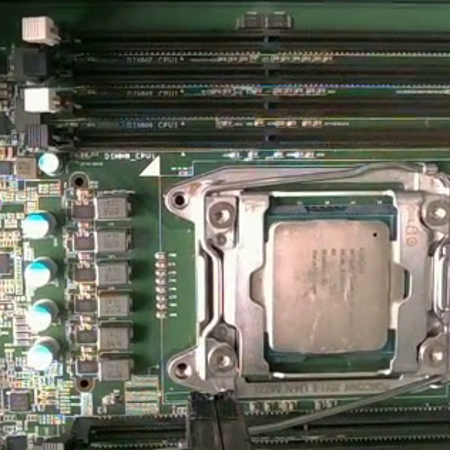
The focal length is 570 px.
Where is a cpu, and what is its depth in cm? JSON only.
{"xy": [328, 285], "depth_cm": 18.0}
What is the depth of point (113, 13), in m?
0.180
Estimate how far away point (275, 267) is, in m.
0.180
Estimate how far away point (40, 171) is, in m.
0.182
